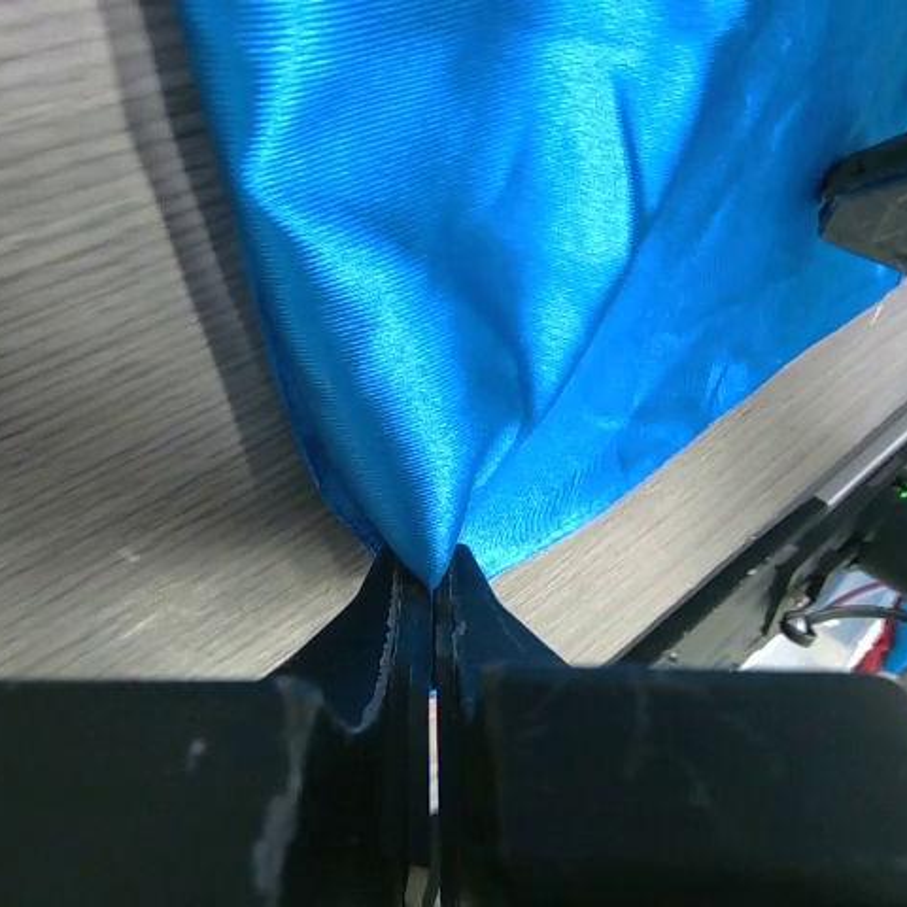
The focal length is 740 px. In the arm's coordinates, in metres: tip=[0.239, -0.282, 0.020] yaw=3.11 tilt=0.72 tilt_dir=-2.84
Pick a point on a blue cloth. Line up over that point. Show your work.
Blue cloth: at (528, 216)
Spot straight below the gripper: (399, 524)
Error right in the picture ≈ 0.025 m
Error up in the picture ≈ 0.061 m
Picture right, in the arm's axes = (cos(yaw), sin(yaw)) = (cos(3.11), sin(3.11)) = (-1.000, 0.032)
Picture up, in the arm's axes = (-sin(yaw), cos(yaw)) = (-0.032, -1.000)
Move = error right × picture right + error up × picture up = 0.025 × (-1.000, 0.032) + 0.061 × (-0.032, -1.000) = (-0.027, -0.060) m
Goal = tip + move = (0.239, -0.282) + (-0.027, -0.060) = (0.212, -0.342) m
Length of the move = √((-0.027)² + (-0.060)²) = 0.066 m
Lined up to begin with (within 0.02 m)? 0.066 ≥ 0.02, so no
